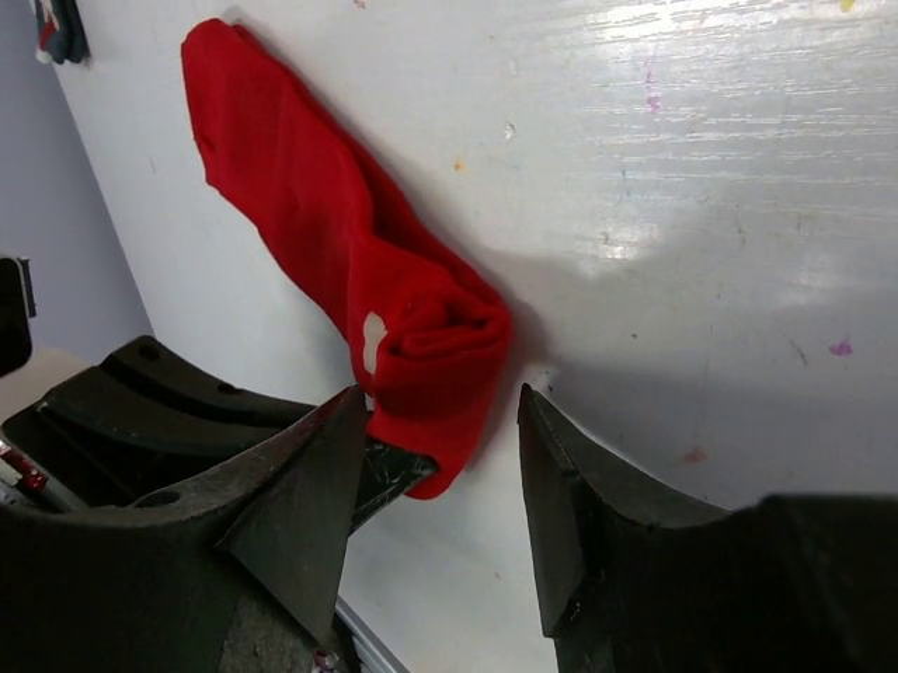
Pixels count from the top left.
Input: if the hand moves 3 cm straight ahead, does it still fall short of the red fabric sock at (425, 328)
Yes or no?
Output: No
